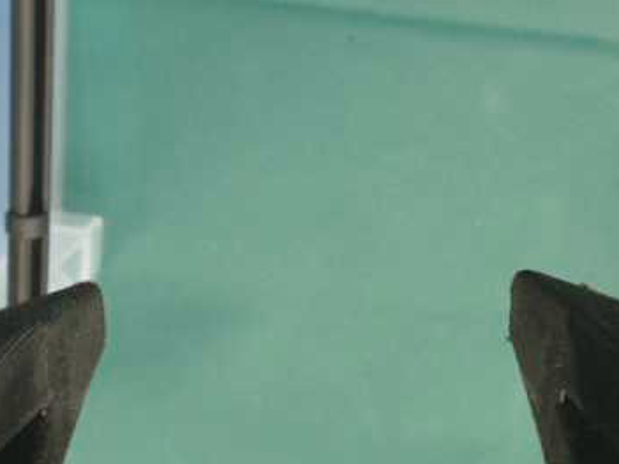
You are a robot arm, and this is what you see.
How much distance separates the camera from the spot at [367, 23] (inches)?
13.6 in
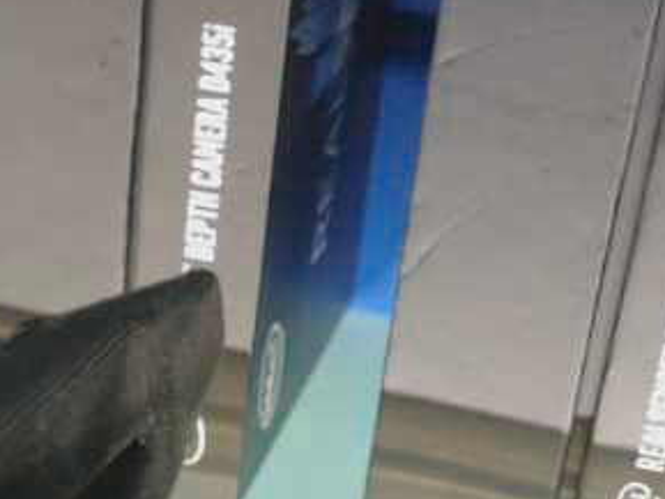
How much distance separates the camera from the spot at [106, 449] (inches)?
4.8 in
